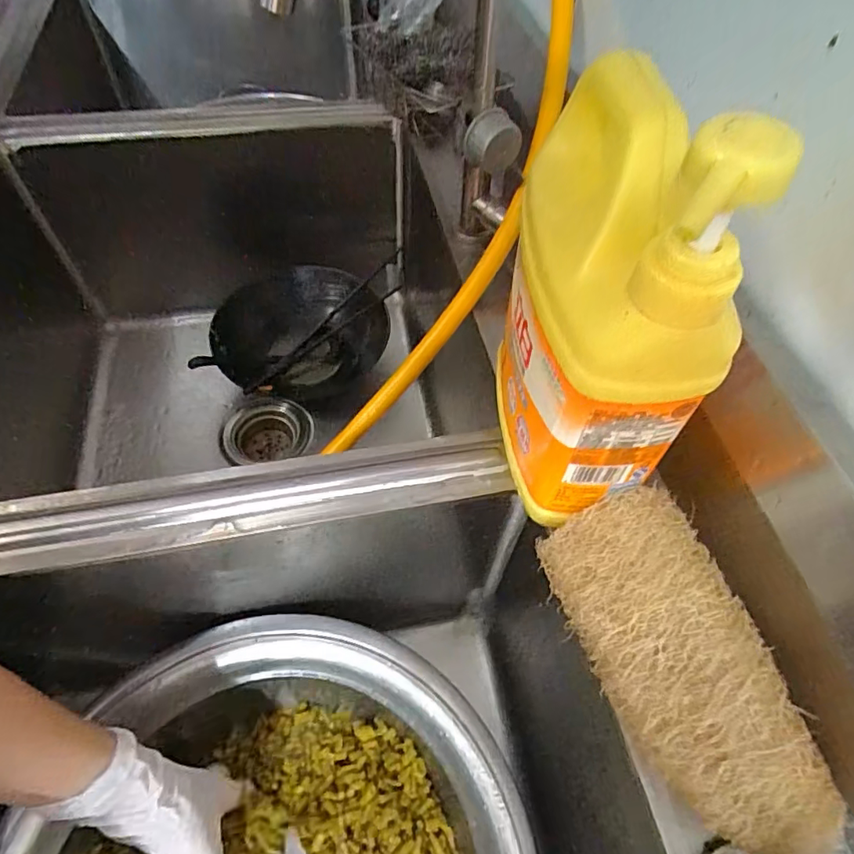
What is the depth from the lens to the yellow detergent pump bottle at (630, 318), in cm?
26.0
